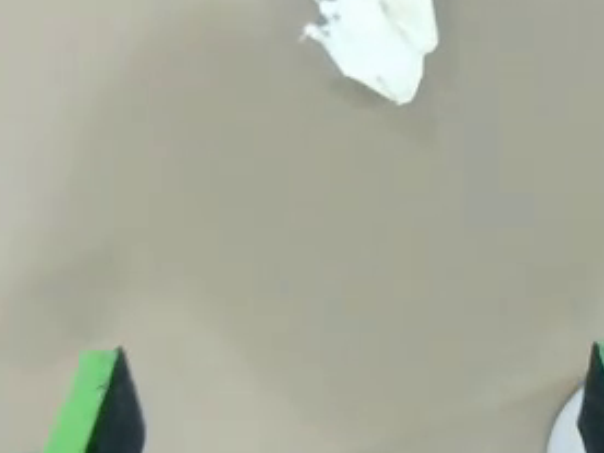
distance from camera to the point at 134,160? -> 36.5 centimeters
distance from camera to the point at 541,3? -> 31.3 centimeters
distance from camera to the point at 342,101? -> 34.1 centimeters
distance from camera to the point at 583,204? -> 33.8 centimeters
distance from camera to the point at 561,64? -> 32.0 centimeters
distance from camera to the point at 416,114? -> 33.7 centimeters
